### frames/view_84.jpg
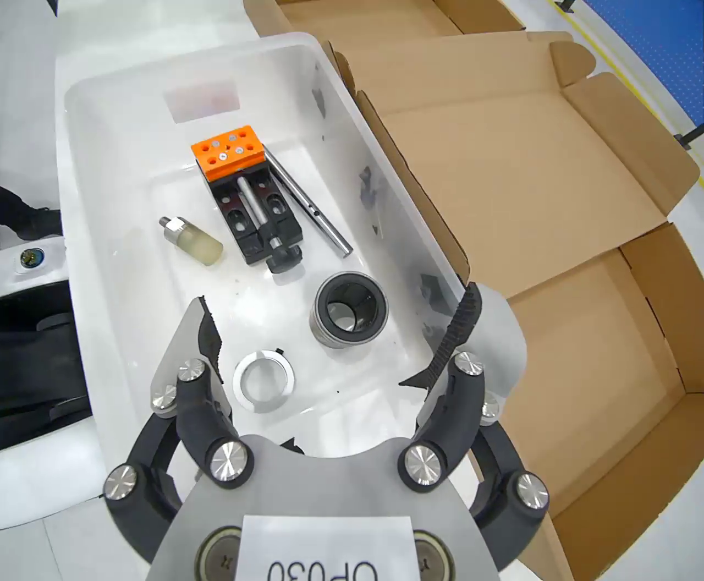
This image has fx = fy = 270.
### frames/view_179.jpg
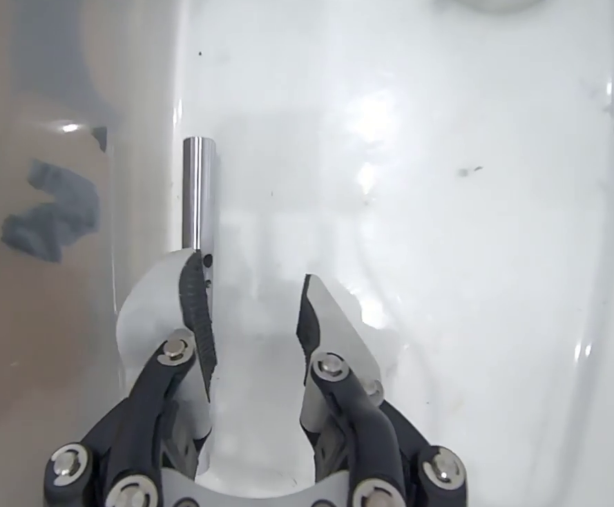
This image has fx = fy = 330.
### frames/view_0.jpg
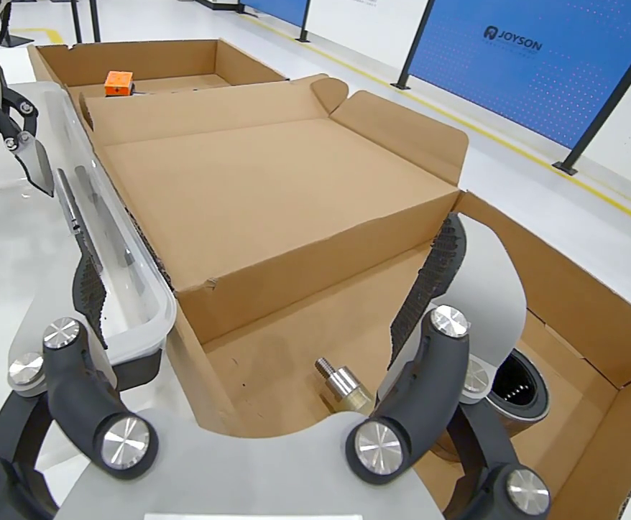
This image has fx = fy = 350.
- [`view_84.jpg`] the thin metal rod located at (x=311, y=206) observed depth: 10.6 inches
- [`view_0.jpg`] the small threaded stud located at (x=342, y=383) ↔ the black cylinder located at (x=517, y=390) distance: 4.1 inches
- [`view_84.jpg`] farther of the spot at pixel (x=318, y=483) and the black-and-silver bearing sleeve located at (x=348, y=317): the black-and-silver bearing sleeve located at (x=348, y=317)
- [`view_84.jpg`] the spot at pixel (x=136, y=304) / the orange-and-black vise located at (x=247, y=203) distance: 5.1 inches
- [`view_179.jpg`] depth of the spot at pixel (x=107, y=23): 4.4 inches
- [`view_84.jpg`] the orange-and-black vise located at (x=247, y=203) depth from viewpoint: 9.8 inches
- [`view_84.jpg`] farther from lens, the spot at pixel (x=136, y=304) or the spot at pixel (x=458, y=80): the spot at pixel (x=458, y=80)
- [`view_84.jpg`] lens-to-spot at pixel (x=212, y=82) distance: 8.5 inches
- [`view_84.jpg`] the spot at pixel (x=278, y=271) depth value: 9.2 inches
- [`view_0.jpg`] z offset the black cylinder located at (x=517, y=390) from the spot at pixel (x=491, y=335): 5.3 inches
